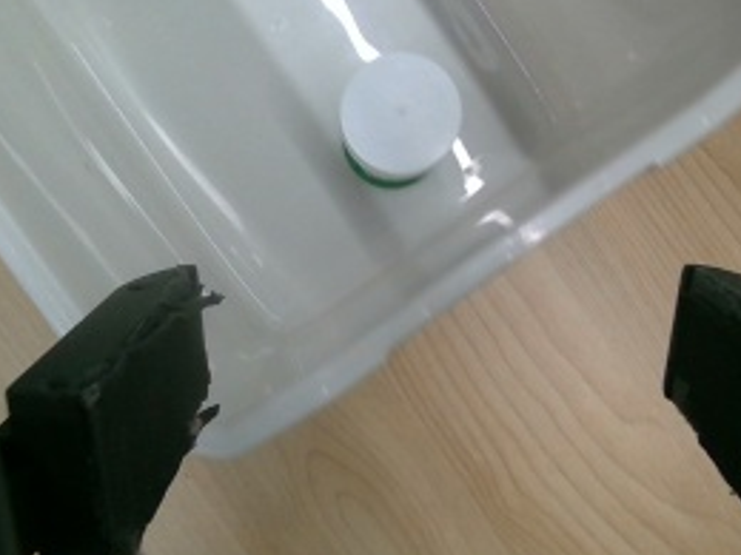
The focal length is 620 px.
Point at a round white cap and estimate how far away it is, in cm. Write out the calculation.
Location: (403, 106)
Opposite edges: (400, 55), (400, 180)
Size in the image = 180 - 55 = 125 px
Actual size ≈ 4.1 cm
Depth = focal length * actual size / size in the image = 620 * 4.1 / 125 = 20.3 cm
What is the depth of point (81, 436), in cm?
6.4
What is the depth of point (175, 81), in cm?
25.4
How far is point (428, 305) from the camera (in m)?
0.13
